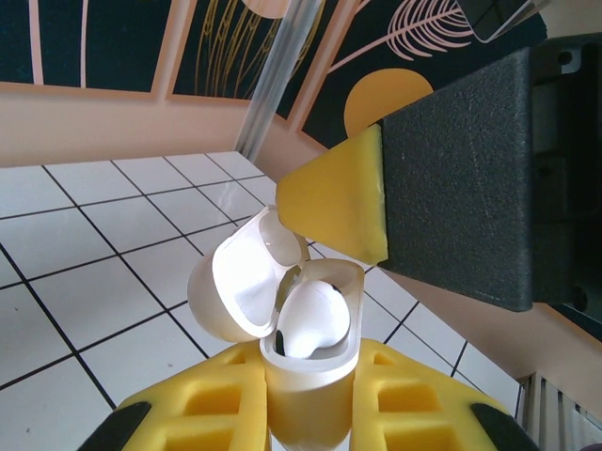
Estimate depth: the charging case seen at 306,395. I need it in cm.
approximately 7.2cm
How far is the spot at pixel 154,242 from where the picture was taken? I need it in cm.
approximately 49.5cm
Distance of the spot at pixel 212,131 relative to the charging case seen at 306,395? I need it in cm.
approximately 75.7cm
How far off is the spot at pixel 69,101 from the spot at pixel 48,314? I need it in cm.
approximately 30.8cm
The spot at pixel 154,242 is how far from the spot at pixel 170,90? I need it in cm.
approximately 28.5cm
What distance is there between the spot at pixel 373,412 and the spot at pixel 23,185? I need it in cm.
approximately 55.8cm
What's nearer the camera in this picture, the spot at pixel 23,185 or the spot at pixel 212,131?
the spot at pixel 23,185
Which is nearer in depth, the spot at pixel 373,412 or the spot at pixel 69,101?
the spot at pixel 373,412
